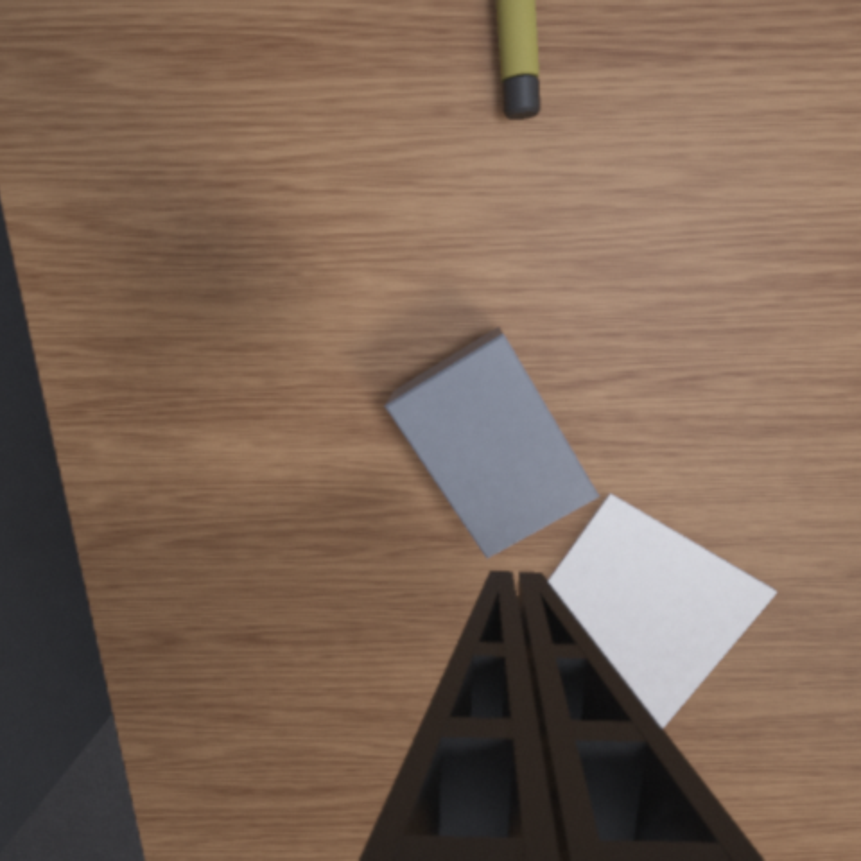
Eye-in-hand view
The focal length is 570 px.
Operator: How far should I advance the hand so its fingertips are level with the tile at column 655, row 601?
Robot: ~0.098 m
Operator: How far should the hand move laterally to line up with the box at column 490, row 443?
Robot: 0.002 m left
Operator: Should you shift left or right to be lined up with the tile at column 655, row 601?
Robot: right
Operator: tcp to the box at column 490, row 443 along the approach axis, how far
Robot: ~0.074 m
Operator: tcp to pixel column 110, row 284 along the approach axis, how far
Robot: ~0.099 m
Operator: Relative to the gripper, how far over to the left or right is pixel column 110, row 284?
Robot: 0.129 m left
Operator: From the wrist camera view, is pixel column 198, row 840 on the gripper's left side? Write 1 for yes and 0 for no.
Robot: 1
Operator: What is the projected distance from the fingertips to pixel column 198, row 840 along the approach direction?
Robot: ~0.101 m
